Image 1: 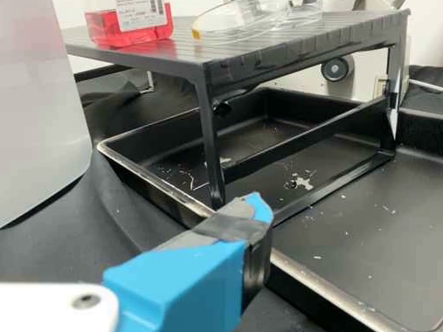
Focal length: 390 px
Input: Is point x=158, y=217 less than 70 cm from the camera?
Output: yes
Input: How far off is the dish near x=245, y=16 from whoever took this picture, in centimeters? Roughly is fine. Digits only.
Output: 35
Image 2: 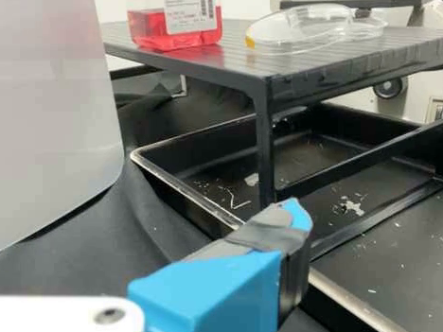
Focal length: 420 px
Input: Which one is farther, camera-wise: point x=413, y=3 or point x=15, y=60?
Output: point x=413, y=3
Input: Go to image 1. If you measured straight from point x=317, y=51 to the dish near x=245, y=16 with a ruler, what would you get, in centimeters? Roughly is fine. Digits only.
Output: 8
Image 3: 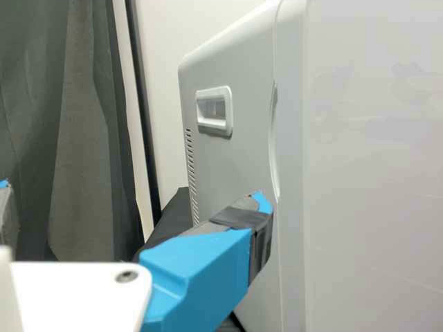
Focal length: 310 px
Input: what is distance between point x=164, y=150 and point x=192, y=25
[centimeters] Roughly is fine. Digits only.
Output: 44
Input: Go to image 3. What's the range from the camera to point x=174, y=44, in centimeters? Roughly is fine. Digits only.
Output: 106
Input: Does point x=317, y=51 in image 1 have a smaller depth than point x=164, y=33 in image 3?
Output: yes
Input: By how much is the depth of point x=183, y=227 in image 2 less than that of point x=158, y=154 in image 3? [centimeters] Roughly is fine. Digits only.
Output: 79
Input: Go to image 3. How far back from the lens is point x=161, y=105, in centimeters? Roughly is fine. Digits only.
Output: 114
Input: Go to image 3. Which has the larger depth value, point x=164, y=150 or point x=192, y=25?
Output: point x=164, y=150
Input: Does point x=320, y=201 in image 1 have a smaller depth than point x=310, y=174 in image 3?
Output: no
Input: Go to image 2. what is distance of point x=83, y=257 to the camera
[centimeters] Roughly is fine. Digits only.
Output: 37
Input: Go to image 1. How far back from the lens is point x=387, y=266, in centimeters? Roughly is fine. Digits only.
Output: 30
